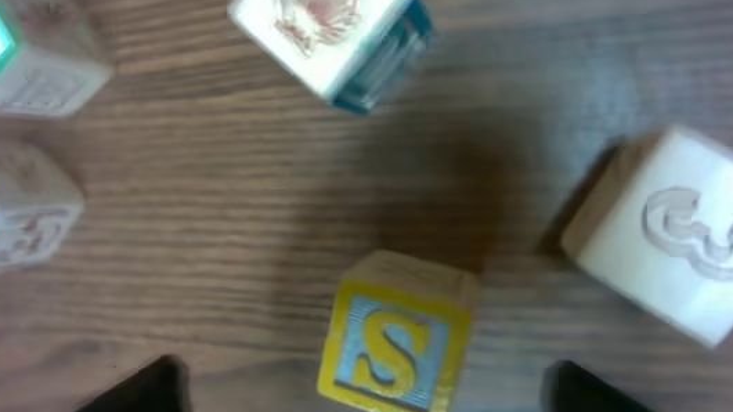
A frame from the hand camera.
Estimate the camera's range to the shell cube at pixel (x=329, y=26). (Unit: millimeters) 97mm
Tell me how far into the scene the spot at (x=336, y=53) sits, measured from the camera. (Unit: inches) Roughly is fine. 4in
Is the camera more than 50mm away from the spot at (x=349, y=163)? Yep
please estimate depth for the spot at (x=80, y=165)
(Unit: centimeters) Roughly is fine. 16cm
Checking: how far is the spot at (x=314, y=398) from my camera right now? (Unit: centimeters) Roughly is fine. 14cm
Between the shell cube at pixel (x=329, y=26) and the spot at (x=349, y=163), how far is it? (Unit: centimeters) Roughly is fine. 4cm
